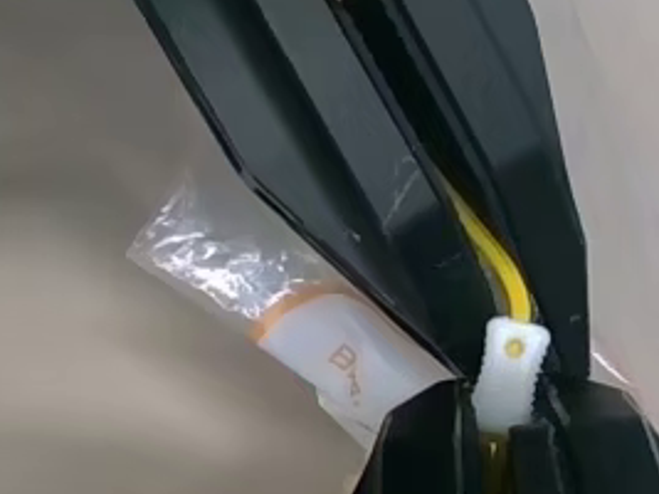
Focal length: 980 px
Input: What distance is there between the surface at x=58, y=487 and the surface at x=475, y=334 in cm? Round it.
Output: Just about 8cm.
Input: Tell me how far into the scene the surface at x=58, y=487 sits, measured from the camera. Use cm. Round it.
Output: About 15cm from the camera.
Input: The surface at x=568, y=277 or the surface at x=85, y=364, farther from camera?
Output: The more distant is the surface at x=85, y=364.
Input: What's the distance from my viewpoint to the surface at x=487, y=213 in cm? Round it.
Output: Its depth is about 10cm.
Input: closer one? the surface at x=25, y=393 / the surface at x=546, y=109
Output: The surface at x=546, y=109 is the nearer one.
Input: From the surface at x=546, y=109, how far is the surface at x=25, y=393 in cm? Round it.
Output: About 9cm apart.
